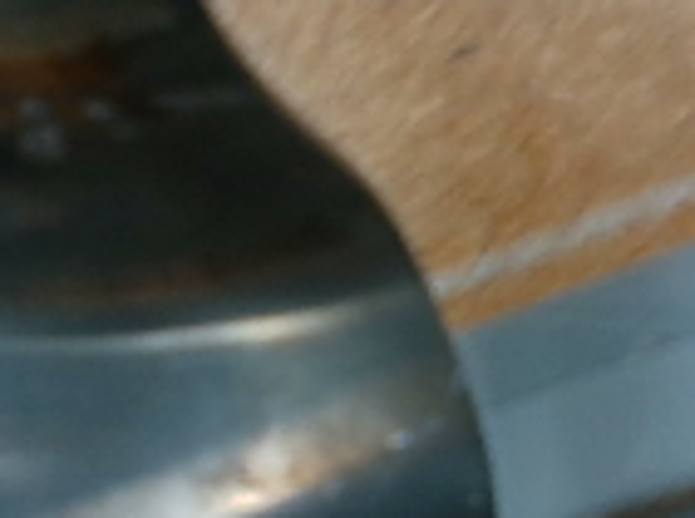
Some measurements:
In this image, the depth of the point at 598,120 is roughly 22.3 centimeters.
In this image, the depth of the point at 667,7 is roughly 22.0 centimeters.
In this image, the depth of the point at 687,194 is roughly 22.3 centimeters.
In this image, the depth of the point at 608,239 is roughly 22.5 centimeters.
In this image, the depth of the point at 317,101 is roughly 22.4 centimeters.
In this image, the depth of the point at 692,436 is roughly 15.5 centimeters.
